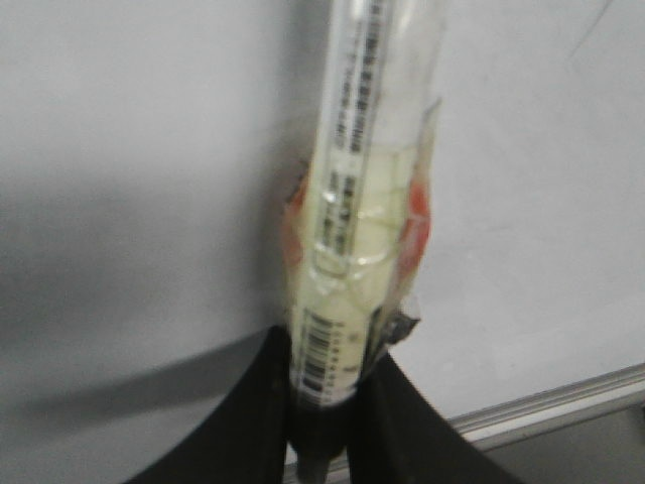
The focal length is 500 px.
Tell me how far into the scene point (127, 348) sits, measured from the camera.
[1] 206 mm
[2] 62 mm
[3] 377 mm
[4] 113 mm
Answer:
[4]
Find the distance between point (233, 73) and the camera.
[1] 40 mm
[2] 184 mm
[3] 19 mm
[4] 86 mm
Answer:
[4]
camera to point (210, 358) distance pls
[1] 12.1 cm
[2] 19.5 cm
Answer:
[1]
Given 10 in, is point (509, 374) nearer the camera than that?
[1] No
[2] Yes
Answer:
[2]
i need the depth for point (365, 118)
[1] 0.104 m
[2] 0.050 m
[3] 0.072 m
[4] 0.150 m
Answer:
[3]
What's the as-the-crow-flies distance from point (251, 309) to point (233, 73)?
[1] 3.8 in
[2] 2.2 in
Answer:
[2]
